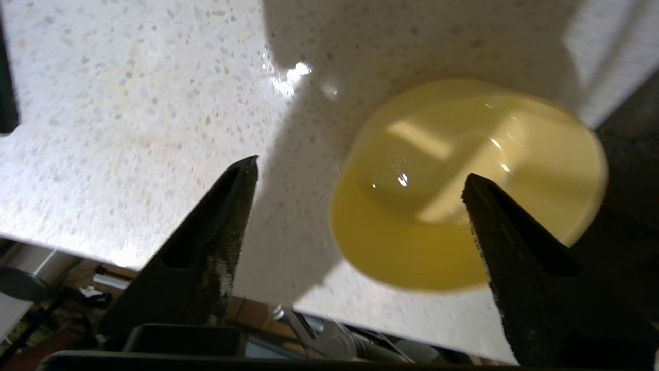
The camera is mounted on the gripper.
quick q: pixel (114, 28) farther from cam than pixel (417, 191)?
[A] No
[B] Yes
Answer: [A] No
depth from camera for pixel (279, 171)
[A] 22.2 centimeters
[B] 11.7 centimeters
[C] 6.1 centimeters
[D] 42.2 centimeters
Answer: [A] 22.2 centimeters
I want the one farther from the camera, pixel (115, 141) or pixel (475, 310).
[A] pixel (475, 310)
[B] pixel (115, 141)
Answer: [A] pixel (475, 310)
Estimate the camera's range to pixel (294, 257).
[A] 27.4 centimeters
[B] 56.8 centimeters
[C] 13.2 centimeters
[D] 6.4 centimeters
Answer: [A] 27.4 centimeters
